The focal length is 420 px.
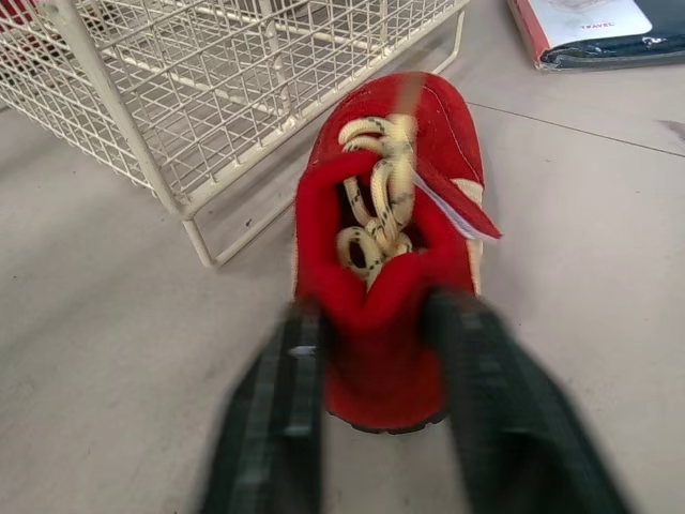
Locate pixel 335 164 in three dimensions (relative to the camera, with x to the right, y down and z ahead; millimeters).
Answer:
(-2, -24, 105)

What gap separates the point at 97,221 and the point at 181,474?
13.5 cm

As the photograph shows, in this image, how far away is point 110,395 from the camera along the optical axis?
0.473 ft

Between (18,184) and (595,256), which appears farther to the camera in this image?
(18,184)

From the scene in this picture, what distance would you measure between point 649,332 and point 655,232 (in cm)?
4.7

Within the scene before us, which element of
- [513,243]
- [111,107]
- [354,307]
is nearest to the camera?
[354,307]

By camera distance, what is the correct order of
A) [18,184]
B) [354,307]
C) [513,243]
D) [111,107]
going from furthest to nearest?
[18,184], [513,243], [111,107], [354,307]

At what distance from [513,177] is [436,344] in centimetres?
13.3

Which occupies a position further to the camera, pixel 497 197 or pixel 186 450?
pixel 497 197

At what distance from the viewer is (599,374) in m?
0.13

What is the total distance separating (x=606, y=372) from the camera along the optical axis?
0.13 m

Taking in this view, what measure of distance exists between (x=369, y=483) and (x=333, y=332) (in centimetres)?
5.6

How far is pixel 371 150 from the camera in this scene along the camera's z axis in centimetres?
11.1

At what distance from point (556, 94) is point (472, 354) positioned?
0.704ft

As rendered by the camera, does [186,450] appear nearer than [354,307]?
No

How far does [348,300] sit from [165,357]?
0.314ft

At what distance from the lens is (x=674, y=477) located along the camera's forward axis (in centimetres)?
11.0

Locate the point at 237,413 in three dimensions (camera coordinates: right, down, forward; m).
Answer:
(-0.017, 0.024, 0.066)

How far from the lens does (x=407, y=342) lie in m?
0.09

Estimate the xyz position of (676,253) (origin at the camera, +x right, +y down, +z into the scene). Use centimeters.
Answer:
(12.5, -0.3, 15.2)

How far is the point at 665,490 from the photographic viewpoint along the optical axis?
10.8cm

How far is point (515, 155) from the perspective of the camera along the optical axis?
199mm

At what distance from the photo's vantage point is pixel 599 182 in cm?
18.0
